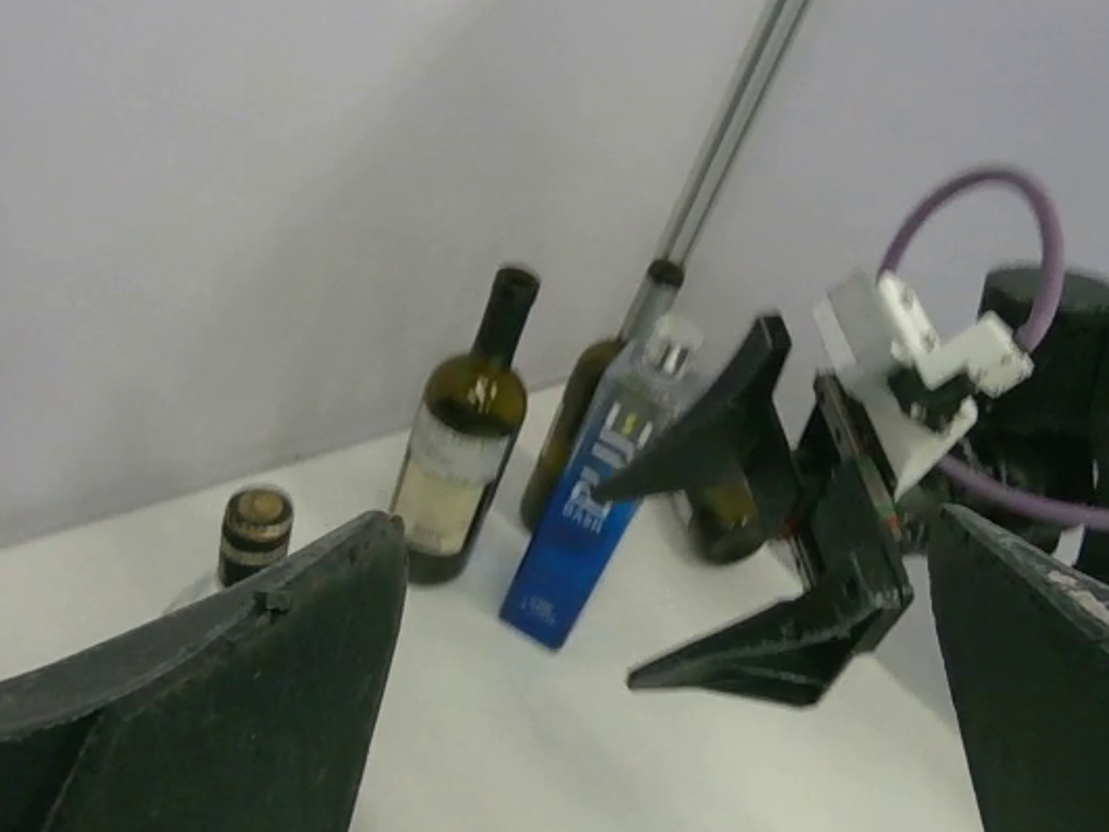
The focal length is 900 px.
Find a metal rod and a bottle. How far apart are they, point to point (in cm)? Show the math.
Metal rod: at (724, 132), depth ≈ 89.9 cm
Bottle: at (474, 393), depth ≈ 62.3 cm
Offset in the image plane ≈ 32.5 cm
Depth offset = 89.9 - 62.3 = 27.6 cm
Total distance = √(offset in the image plane² + depth offset²) = √(32.5² + 27.6²) = 42.6 cm
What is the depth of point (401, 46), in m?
0.601
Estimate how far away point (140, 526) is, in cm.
67.9
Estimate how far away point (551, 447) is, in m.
0.769
